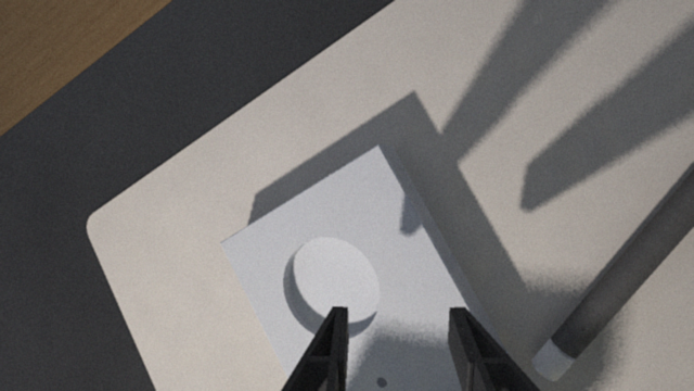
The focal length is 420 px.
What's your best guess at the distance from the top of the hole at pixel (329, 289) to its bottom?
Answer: approximately 0.6 cm
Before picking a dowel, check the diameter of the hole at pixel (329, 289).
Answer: approximately 4.4 cm
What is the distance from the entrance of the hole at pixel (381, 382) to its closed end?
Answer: approximately 0.3 cm
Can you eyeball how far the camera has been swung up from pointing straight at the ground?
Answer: approximately 21°
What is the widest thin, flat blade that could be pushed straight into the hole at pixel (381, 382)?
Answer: approximately 0.4 cm
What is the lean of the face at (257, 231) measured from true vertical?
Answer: approximately 90°
